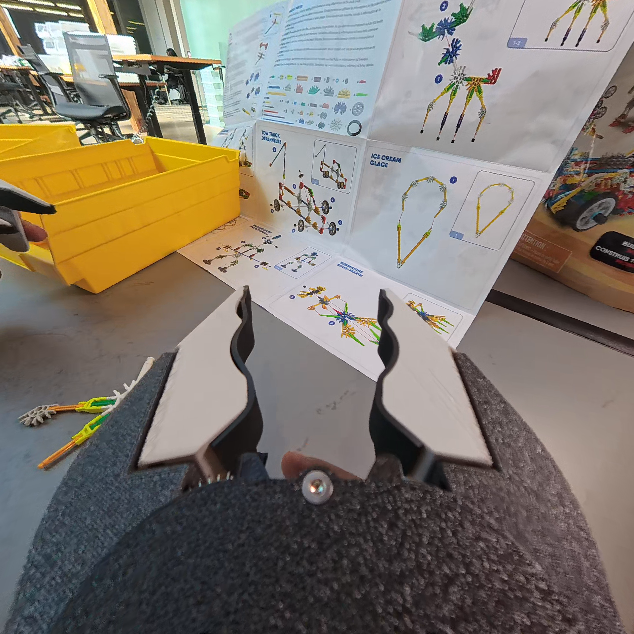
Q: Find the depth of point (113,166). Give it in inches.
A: 17.5 inches
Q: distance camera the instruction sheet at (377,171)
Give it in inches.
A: 12.5 inches
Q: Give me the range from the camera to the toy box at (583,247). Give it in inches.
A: 12.4 inches
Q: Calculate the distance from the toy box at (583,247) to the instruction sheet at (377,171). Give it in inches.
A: 10.2 inches
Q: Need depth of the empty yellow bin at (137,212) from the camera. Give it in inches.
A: 12.2 inches
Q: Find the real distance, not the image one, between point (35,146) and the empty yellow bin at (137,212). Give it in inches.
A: 12.8 inches
